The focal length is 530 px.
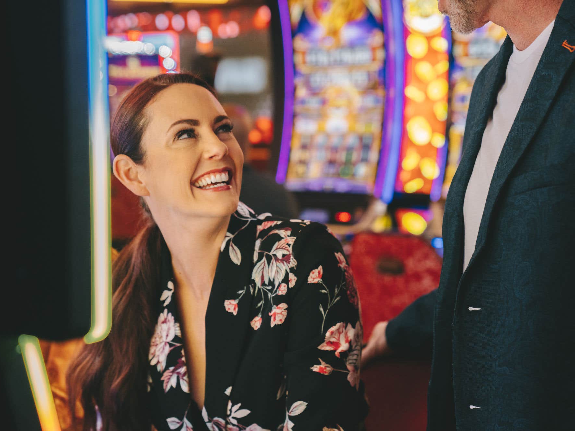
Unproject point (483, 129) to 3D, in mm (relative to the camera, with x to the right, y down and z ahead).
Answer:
(470, -206, 1251)

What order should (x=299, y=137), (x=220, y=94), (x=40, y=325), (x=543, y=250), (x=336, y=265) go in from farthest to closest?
(x=220, y=94) > (x=299, y=137) > (x=336, y=265) > (x=543, y=250) > (x=40, y=325)

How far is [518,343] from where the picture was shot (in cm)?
102

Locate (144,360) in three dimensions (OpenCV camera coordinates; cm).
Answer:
(-32, 33, 119)

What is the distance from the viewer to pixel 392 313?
204 cm

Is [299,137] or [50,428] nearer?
[50,428]

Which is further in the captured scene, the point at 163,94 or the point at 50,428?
the point at 163,94

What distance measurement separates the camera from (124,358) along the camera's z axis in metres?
1.17

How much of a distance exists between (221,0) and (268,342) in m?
5.43

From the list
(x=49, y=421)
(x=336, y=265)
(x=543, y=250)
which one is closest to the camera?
(x=49, y=421)

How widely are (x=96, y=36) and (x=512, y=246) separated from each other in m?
0.82

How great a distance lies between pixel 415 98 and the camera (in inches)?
136

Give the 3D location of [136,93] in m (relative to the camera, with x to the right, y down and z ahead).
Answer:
(-0.32, -0.26, 1.12)

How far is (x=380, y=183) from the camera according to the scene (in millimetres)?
3593

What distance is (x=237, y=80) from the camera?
21.1ft

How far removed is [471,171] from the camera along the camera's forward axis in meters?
1.24

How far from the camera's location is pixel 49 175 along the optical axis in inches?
23.2

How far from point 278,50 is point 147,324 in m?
2.98

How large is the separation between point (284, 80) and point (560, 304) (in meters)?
3.16

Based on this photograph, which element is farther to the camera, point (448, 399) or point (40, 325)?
point (448, 399)

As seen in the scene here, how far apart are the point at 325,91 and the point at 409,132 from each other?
0.70 metres

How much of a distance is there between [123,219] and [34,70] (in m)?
0.78

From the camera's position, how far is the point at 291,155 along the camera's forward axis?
12.9ft
